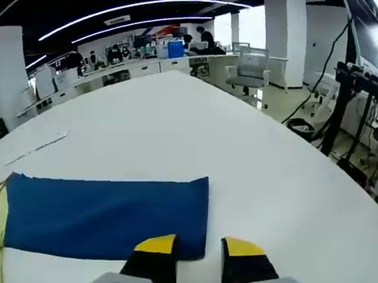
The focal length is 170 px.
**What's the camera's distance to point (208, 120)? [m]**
Around 0.339 meters

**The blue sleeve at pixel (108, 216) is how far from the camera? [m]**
Around 0.161 meters

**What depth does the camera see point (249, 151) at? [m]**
Around 0.240 meters

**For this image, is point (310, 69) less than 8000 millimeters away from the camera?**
Yes

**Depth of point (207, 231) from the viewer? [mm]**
Around 143 millimeters

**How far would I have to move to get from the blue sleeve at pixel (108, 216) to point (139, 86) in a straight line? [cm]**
Around 66.0 centimeters

